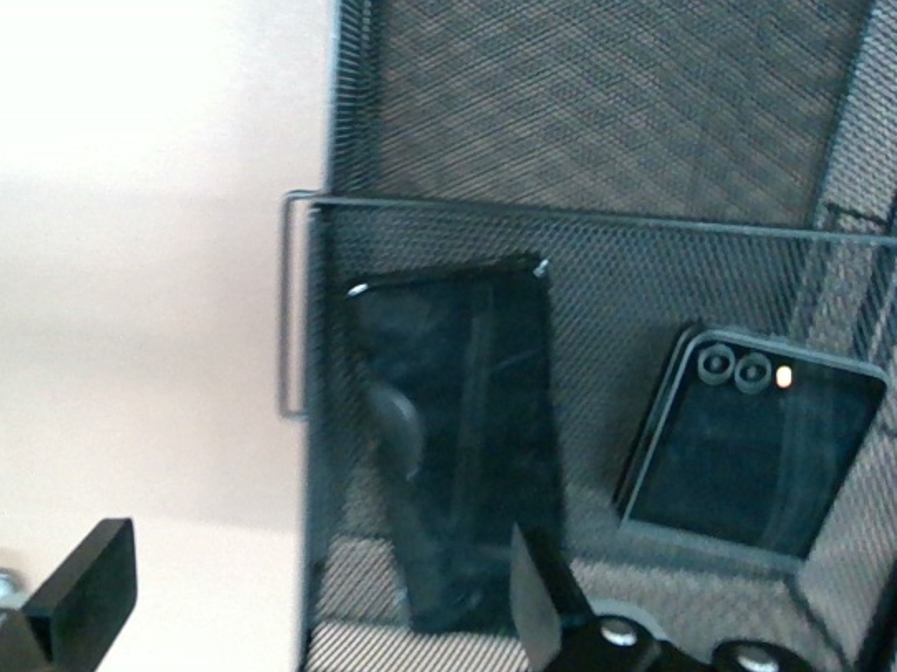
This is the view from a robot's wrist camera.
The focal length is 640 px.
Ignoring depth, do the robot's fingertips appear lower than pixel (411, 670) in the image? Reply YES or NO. NO
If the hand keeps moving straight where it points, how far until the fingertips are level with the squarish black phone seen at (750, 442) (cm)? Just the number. 6.4
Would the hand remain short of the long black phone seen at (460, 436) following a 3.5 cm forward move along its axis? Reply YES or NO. YES
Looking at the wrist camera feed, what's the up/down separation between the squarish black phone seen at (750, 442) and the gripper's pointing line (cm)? up: 0.3
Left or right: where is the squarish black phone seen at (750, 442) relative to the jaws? right
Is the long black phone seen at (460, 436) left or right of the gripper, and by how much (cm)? right: 4.6
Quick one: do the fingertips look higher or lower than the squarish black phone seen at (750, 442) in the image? lower
